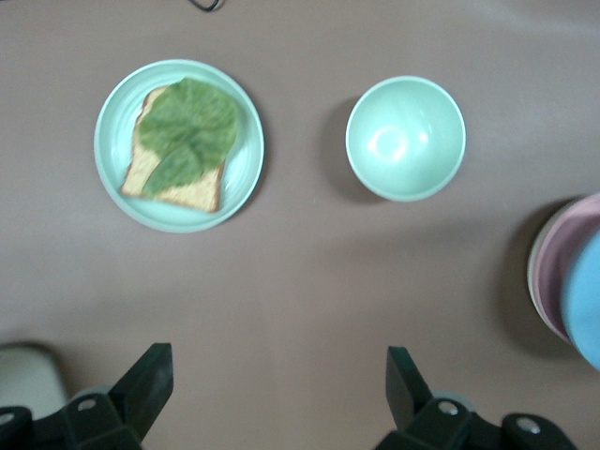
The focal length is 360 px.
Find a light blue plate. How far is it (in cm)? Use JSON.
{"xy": [122, 108], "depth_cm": 43.5}
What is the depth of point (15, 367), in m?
0.425
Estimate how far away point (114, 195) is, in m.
0.436
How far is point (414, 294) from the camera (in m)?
0.478
